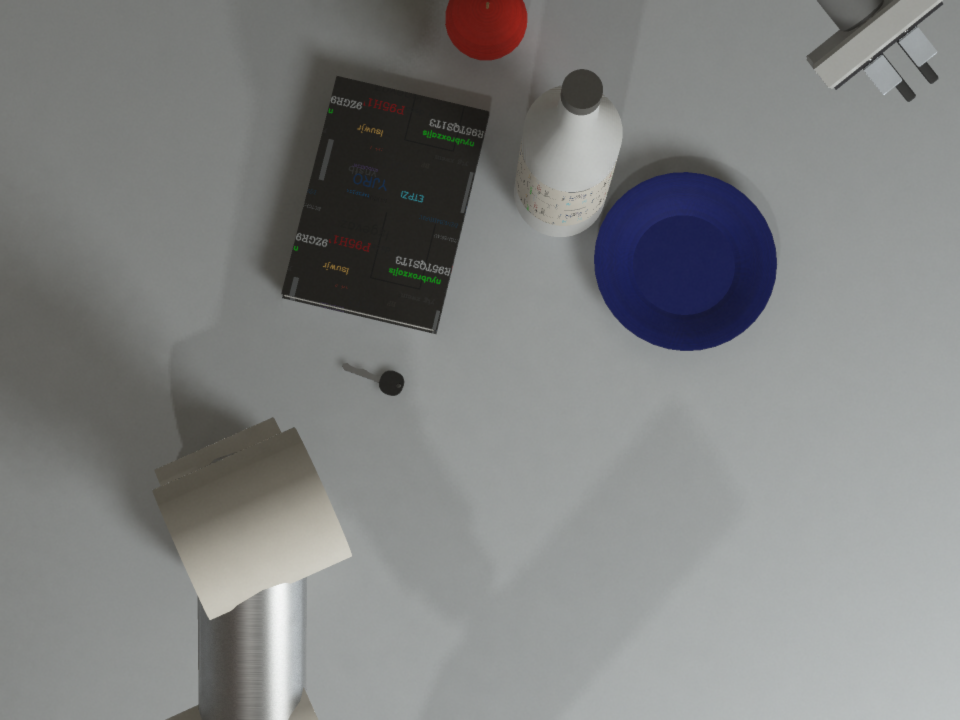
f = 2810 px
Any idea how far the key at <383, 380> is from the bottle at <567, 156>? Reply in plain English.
The 3D distance between the key at <383, 380> and the bottle at <567, 156> comes to 0.28 metres.

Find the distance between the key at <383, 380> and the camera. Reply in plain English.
The key at <383, 380> lies at roughly 2.29 metres from the camera.

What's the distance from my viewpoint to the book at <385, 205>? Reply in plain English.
The estimated depth of the book at <385, 205> from the camera is 2.30 metres.

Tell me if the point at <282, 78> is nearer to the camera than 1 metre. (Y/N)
N

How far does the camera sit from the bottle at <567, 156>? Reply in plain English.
From the viewpoint of this photo, the bottle at <567, 156> is 2.11 metres away.

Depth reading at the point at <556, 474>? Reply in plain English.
Looking through the camera, the point at <556, 474> is about 2.28 metres away.

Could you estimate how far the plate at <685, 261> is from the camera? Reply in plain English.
The camera sees the plate at <685, 261> at a depth of 2.31 metres.

